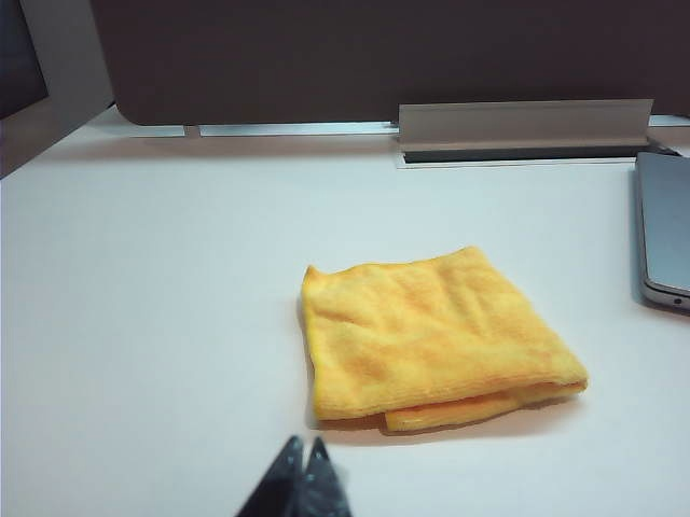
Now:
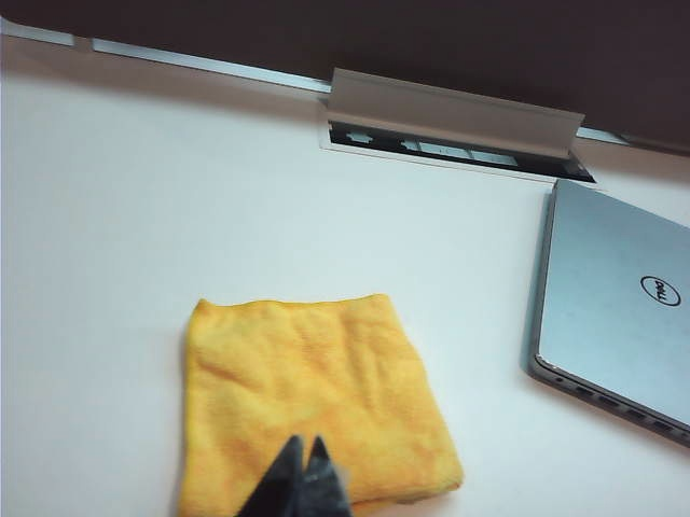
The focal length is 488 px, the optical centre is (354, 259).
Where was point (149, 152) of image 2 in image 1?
[253, 190]
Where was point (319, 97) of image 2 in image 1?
[391, 136]
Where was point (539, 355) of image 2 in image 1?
[651, 281]
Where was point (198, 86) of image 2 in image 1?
[287, 145]
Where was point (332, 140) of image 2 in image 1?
[406, 162]
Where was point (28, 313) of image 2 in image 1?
[173, 299]
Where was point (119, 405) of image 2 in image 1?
[252, 351]
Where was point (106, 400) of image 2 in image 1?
[241, 348]
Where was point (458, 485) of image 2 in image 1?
[583, 383]
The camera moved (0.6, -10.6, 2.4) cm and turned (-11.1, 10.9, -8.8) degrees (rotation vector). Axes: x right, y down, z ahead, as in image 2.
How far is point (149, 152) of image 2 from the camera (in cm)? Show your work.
Same point in image 1: (253, 190)
Lens distortion: small
Corrected for the turn = (253, 190) rotated by (11.1, -10.9, 8.8) degrees = (164, 58)
Shift in y = 58 - 152 = -94 px
Pixels from centre = 58 - 259 = -201 px
Depth = (focal length * move down - pixels from centre * move ahead) / shift = (488 * (-10.6) - (-201) * 2.4) / (-94) = (-5172.8 - (-482.4)) / (-94) = -4690.4 / (-94) = 49.9 cm
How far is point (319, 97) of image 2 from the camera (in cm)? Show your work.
Same point in image 1: (391, 136)
Lens distortion: small
Corrected for the turn = (391, 136) rotated by (11.1, -10.9, 8.8) degrees = (325, 29)
Shift in y = 29 - 97 = -68 px
Pixels from centre = 29 - 259 = -230 px
Depth = (focal length * move down - pixels from centre * move ahead) / shift = (488 * (-10.6) - (-230) * 2.4) / (-68) = (-5172.8 - (-552)) / (-68) = -4620.8 / (-68) = 68.0 cm
